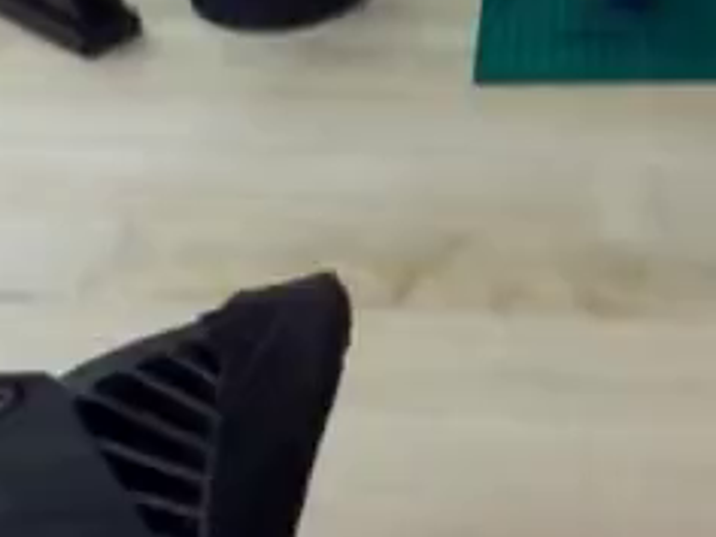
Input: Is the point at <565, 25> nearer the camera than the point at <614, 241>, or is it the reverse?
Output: the point at <614, 241>
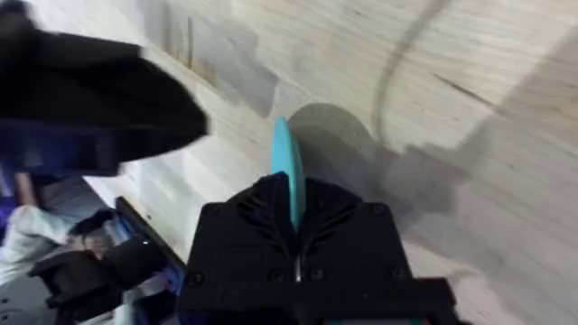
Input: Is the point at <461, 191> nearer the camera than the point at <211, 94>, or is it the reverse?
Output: the point at <461, 191>
